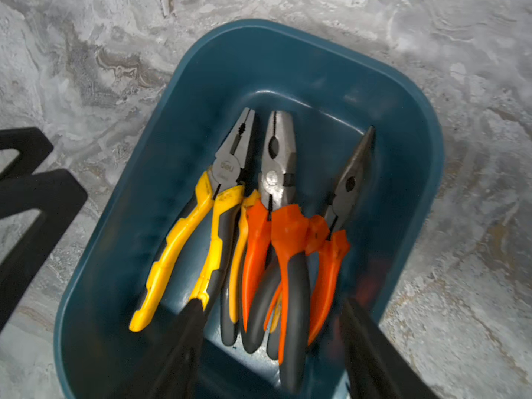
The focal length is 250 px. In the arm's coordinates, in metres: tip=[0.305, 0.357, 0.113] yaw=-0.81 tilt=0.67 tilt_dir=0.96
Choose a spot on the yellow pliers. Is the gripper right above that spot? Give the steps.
Yellow pliers: at (219, 190)
Spot straight below the gripper: (288, 283)
Gap right in the image ≈ -0.051 m
Gap up in the image ≈ 0.052 m
Image right, in the arm's axes = (cos(yaw), sin(yaw)) = (cos(-0.81), sin(-0.81)) = (0.689, -0.724)
Image up, in the arm's axes = (-sin(yaw), cos(yaw)) = (0.724, 0.689)
Move = gap right * image right + gap up * image up = -0.051 * (0.689, -0.724) + 0.052 * (0.724, 0.689) = (0.003, 0.073) m
Target = tip + move = (0.305, 0.357) + (0.003, 0.073) = (0.308, 0.430) m
Distance to move = sqrt(0.003^2 + 0.073^2) = 0.073 m
Lined up (within 0.02 m)? 0.073 >= 0.02, so no
